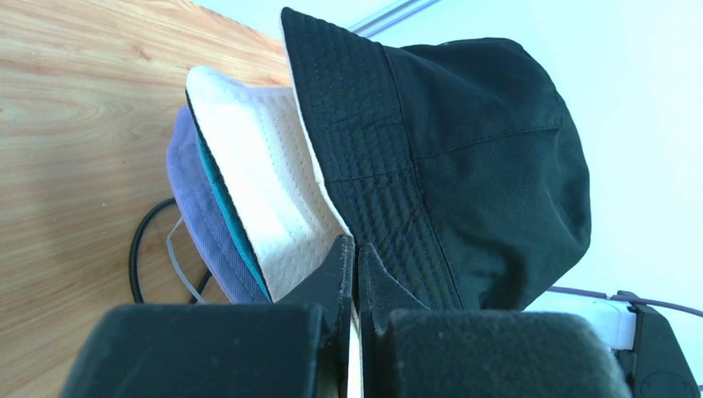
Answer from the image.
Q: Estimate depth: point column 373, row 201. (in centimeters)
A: roughly 16.1 cm
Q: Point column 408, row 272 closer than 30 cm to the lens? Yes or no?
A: yes
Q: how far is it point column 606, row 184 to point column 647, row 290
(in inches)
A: roughly 9.1 in
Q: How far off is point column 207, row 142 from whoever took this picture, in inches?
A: roughly 5.8 in
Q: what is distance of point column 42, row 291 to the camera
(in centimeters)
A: roughly 20.2 cm
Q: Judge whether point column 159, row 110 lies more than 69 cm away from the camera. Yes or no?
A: no
